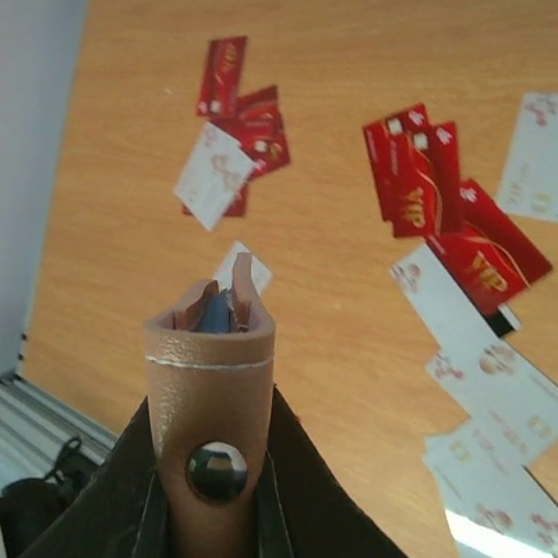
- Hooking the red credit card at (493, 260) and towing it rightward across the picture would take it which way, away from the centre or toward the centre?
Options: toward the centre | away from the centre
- away from the centre
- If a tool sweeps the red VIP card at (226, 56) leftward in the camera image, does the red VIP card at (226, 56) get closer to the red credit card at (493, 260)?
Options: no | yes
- no
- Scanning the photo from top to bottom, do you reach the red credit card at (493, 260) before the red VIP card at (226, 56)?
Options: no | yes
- no
